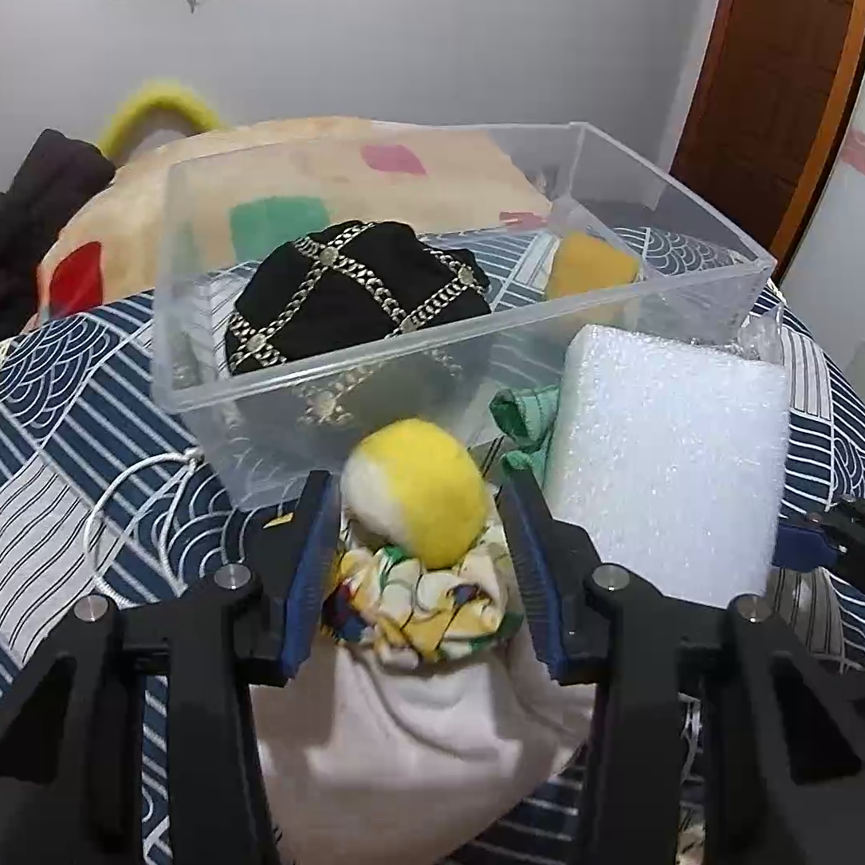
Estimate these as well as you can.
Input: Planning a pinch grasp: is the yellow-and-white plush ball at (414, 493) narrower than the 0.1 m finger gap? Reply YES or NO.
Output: YES
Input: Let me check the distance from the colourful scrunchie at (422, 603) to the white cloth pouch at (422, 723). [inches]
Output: Around 1.5 in
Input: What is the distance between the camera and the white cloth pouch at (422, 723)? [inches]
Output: Around 4.2 in
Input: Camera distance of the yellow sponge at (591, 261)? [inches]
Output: Around 9.2 in
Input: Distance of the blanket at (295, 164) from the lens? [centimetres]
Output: Around 23.7 cm
